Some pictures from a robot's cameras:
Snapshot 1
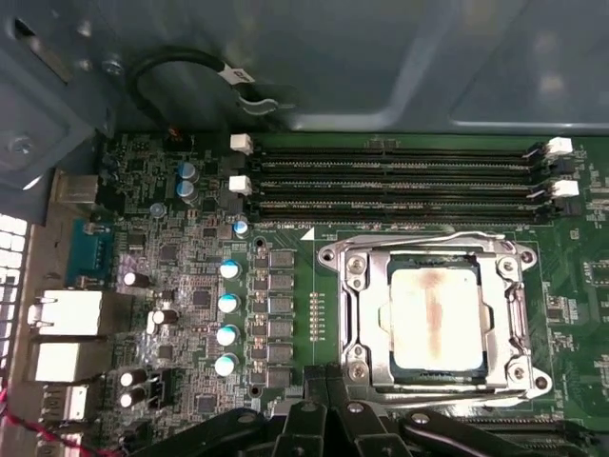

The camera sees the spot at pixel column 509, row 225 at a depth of 18.0 centimetres.
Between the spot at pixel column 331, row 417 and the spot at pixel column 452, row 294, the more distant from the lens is the spot at pixel column 452, row 294.
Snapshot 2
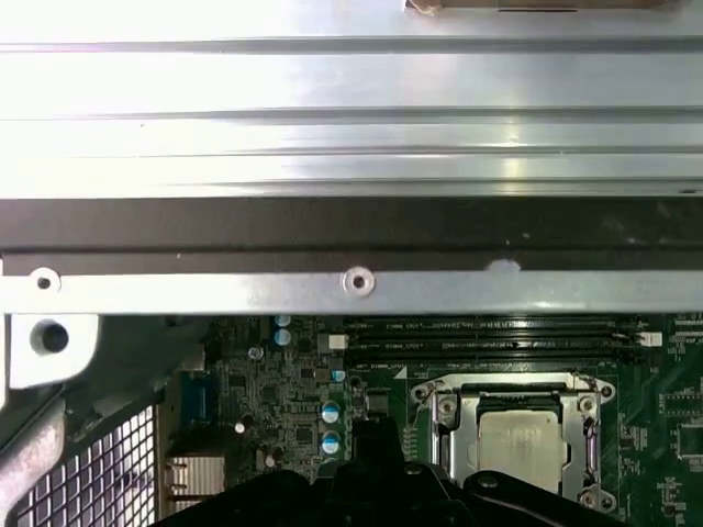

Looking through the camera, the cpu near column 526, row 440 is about 20.9 centimetres away.
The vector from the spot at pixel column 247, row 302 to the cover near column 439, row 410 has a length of 16.6 centimetres.
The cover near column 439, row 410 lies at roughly 21.0 centimetres from the camera.
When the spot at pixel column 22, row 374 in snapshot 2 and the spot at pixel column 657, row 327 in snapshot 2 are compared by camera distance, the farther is the spot at pixel column 657, row 327 in snapshot 2.
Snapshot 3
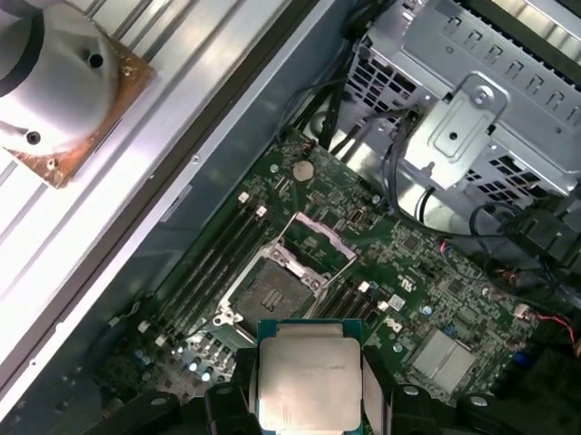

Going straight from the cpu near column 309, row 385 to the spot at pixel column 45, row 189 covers 35.0 centimetres.
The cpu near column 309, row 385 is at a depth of 14.9 centimetres.
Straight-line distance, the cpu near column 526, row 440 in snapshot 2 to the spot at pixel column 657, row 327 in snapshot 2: 8.2 centimetres.
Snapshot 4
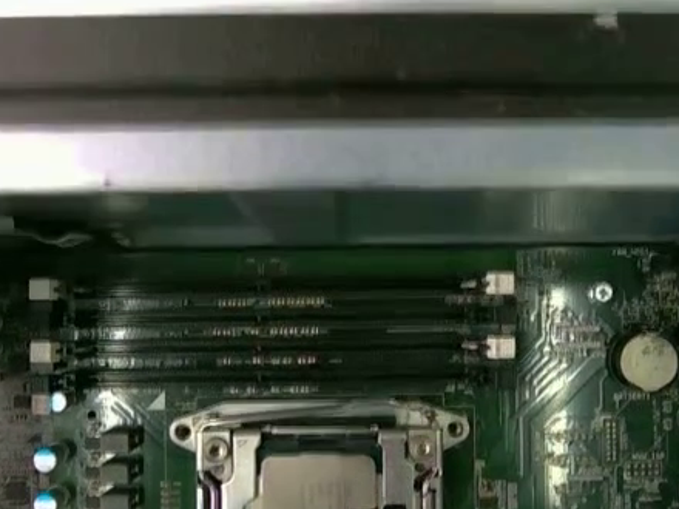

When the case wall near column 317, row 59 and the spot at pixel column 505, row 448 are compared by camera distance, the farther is the spot at pixel column 505, row 448.
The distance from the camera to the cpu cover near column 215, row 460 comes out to 20.0 centimetres.
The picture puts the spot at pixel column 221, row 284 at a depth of 21.2 centimetres.
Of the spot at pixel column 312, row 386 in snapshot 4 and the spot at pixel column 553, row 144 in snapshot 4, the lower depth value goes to the spot at pixel column 553, row 144 in snapshot 4.
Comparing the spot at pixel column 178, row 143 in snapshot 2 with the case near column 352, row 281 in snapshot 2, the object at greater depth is the spot at pixel column 178, row 143 in snapshot 2.
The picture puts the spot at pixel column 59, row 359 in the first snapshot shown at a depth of 14.1 centimetres.
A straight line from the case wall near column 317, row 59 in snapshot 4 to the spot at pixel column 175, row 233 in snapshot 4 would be 14.7 centimetres long.
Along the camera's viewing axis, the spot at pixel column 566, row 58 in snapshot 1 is 13.7 centimetres out.
